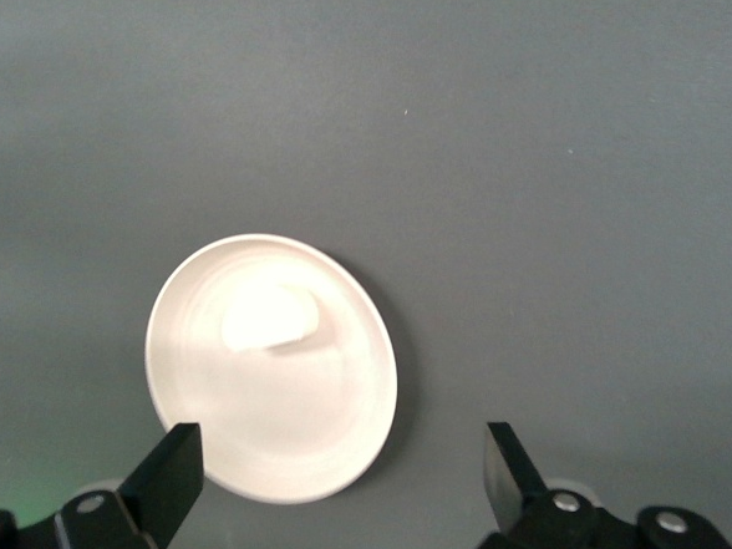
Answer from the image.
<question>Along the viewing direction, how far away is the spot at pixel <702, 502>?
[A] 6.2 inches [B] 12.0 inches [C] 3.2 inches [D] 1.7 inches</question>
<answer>[B] 12.0 inches</answer>
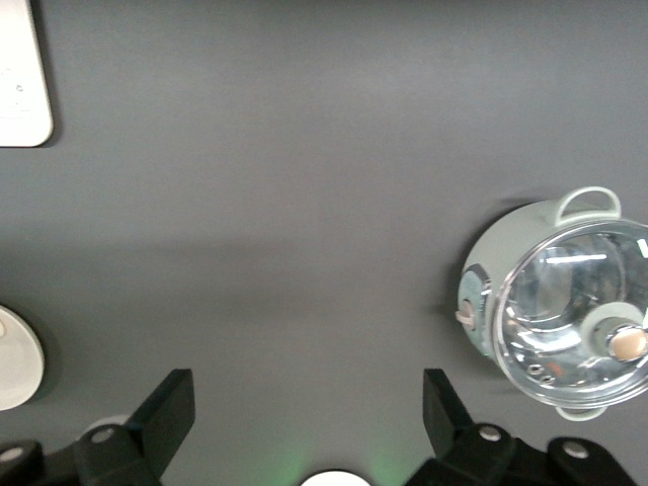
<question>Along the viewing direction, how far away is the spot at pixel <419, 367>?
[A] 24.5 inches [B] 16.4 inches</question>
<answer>[A] 24.5 inches</answer>
